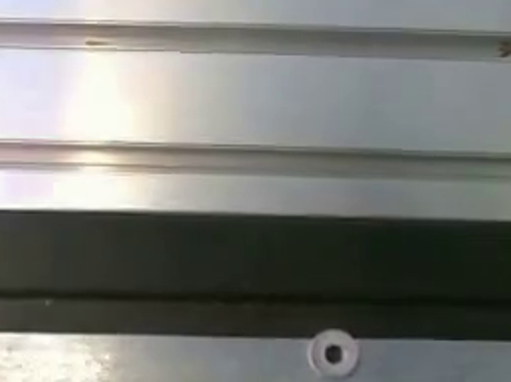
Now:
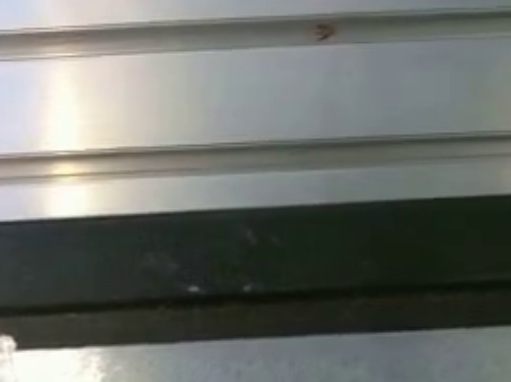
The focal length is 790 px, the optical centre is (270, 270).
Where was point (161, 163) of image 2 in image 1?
[344, 164]
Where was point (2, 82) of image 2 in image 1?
[194, 73]
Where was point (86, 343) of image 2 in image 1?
out of view
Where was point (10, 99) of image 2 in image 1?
[201, 91]
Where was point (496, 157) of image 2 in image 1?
out of view
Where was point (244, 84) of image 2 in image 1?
[430, 94]
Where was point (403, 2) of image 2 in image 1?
out of view
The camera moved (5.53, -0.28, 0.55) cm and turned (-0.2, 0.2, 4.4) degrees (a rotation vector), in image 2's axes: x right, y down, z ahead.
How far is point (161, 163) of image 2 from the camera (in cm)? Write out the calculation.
Same point in image 1: (344, 164)
Lens distortion: small
Corrected for the turn = (344, 164) rotated by (0.2, -0.2, -4.4) degrees = (333, 156)
Parallax in x = 333 - 161 = 172 px
Pixels from centre = 333 - 270 = 63 px
Depth = (focal length * move right - pixels from centre * move ahead) / parallax = (790 * 5.53 - 63 * 0.55) / 172 = (4368.7 - 34.65) / 172 = 4334.05 / 172 = 25.2 cm
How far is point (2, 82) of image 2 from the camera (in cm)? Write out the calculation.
Same point in image 1: (194, 73)
Lens distortion: small
Corrected for the turn = (194, 73) rotated by (0.2, -0.2, -4.4) degrees = (176, 77)
Parallax in x = 176 - 2 = 174 px
Pixels from centre = 176 - 270 = -94 px
Depth = (focal length * move right - pixels from centre * move ahead) / parallax = (790 * 5.53 - (-94) * 0.55) / 174 = (4368.7 - (-51.7)) / 174 = 4420.4 / 174 = 25.4 cm
